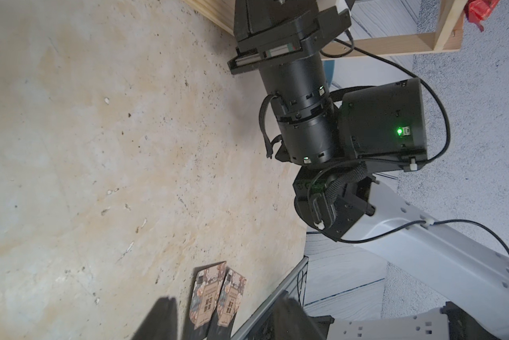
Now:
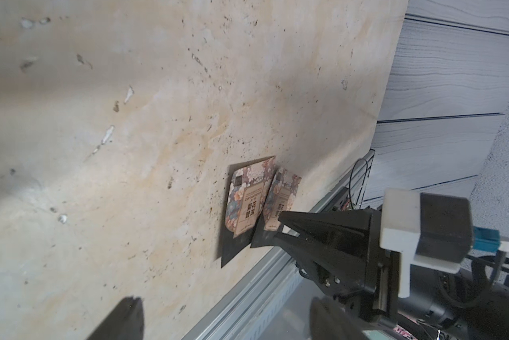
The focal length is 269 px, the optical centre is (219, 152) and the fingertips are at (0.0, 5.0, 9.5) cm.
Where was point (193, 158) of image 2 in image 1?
[172, 262]
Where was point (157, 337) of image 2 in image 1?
out of view
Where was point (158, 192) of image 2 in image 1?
[149, 286]
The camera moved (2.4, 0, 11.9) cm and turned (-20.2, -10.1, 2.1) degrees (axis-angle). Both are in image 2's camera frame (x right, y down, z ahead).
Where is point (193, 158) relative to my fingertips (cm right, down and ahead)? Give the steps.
Same point in image 1: (172, 262)
Lens distortion: small
Without the rotation = (172, 262) rotated by (20.2, 10.1, -2.1) degrees = (224, 161)
Shift in x = 224 - 193 = 31 px
Pixels from centre = 224 - 219 = 5 px
Depth = (focal length · move right - pixels from centre · move ahead) / shift = (269 · 2.4 - 5 · 11.9) / 31 = (645.6 - 59.5) / 31 = 586.1 / 31 = 18.9 cm
Right of the camera = (x - centre x) · depth / focal length = (193 - 219) · 18.9 / 269 = -1.8 cm
Down from the camera = (y - centre y) · depth / focal length = (158 - 152) · 18.9 / 269 = 0.4 cm
From the fingertips = (right, down, depth) - fingertips = (-1.8, 0.4, 18.9) - (0.0, 5.0, 9.5) = (-1.8, -4.6, 9.4) cm
Between the fingers? no
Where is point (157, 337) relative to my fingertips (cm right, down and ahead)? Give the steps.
Same point in image 1: out of view, so can't triangulate
Depth by eye ≈ 21.2 cm
Right of the camera ≈ -4.9 cm
Down from the camera ≈ 13.6 cm
From the fingertips = (right, down, depth) - fingertips = (-4.9, 13.6, 21.2) - (0.0, 5.0, 9.5) = (-4.9, 8.6, 11.7) cm
Between the fingers? no
